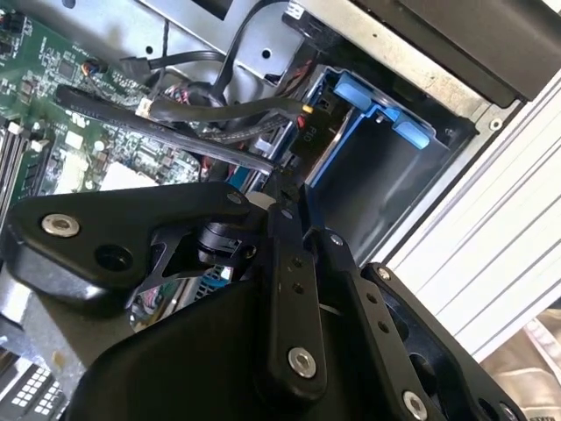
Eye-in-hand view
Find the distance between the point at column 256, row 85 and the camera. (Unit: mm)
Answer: approximately 289 mm
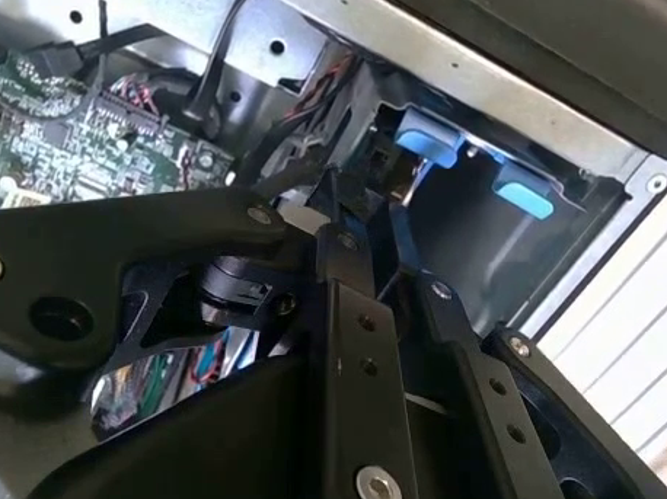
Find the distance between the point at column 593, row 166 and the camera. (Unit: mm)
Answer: approximately 139 mm
